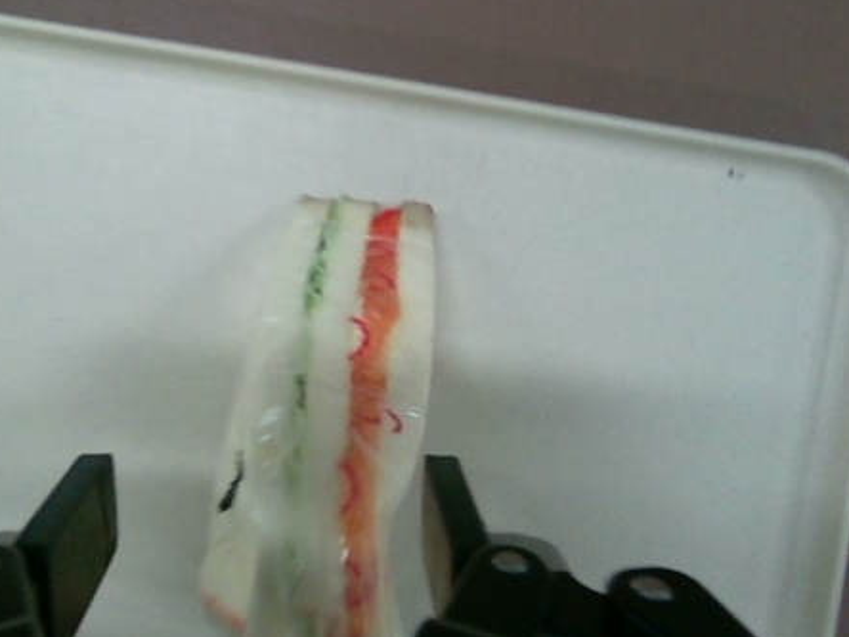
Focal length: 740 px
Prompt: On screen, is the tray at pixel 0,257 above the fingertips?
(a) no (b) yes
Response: b

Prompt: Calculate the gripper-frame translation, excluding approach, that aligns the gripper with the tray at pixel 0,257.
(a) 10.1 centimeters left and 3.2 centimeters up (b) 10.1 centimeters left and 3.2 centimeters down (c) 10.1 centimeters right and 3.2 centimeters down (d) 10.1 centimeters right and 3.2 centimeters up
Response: a

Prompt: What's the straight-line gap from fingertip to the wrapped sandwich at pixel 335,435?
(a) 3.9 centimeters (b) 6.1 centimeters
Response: a

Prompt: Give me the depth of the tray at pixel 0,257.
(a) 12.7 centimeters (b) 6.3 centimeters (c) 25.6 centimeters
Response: c

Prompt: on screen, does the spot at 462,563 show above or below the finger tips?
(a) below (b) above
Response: a

